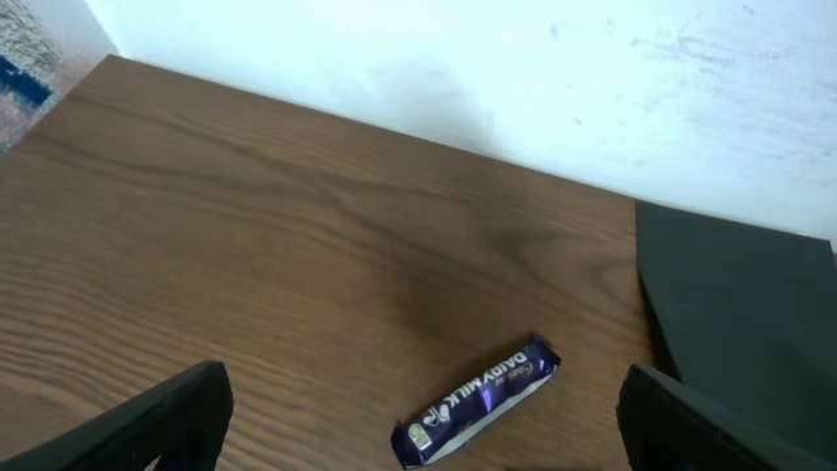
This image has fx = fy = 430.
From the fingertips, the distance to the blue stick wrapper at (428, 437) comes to 23.7cm.
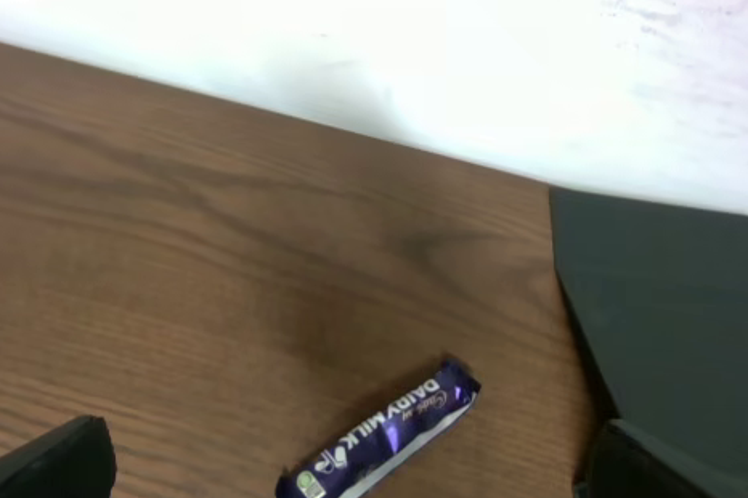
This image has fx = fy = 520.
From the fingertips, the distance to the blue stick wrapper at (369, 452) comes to 23.9cm.
